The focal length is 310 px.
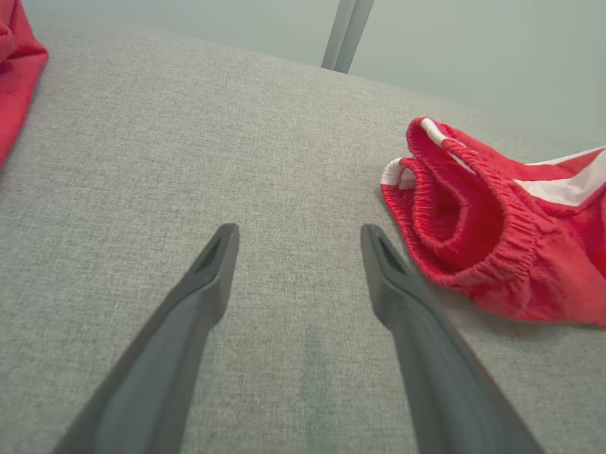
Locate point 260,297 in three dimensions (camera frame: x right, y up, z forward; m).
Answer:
(-0.020, -0.034, 0.147)

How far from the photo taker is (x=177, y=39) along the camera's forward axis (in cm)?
32.4

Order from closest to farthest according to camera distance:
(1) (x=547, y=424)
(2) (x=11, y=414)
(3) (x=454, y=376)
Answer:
1. (3) (x=454, y=376)
2. (2) (x=11, y=414)
3. (1) (x=547, y=424)

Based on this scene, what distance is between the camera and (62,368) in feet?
0.36

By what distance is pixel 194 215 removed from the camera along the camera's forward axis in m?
0.16

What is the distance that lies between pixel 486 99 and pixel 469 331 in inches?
32.06

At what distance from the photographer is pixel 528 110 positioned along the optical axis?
81.1cm

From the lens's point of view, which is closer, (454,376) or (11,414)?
(454,376)

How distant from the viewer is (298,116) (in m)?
0.26

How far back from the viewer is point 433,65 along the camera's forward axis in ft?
2.32

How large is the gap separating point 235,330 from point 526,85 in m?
0.94

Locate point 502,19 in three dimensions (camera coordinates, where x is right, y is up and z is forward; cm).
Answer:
(42.7, 44.5, 64.2)

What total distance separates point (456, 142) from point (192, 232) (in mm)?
152

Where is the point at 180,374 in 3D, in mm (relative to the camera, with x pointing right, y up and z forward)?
(-25, -30, 62)

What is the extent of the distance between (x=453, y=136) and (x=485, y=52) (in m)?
0.70

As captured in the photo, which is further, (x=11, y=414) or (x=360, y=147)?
(x=360, y=147)

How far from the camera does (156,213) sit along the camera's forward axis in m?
0.16

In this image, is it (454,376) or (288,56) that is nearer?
(454,376)

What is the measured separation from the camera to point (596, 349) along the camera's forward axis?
185 mm

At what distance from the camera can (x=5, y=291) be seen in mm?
118

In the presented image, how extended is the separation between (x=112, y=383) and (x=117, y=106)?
0.692 ft

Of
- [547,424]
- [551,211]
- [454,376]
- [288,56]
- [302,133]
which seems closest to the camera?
[454,376]

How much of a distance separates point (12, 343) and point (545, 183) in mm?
284
